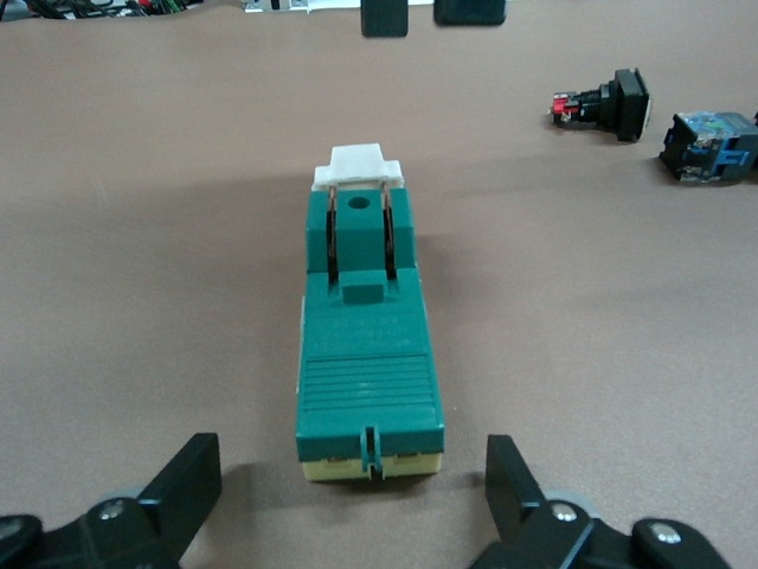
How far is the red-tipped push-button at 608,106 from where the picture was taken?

Approximately 323 mm

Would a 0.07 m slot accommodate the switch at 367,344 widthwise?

Yes

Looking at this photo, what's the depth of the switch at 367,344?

Approximately 151 mm

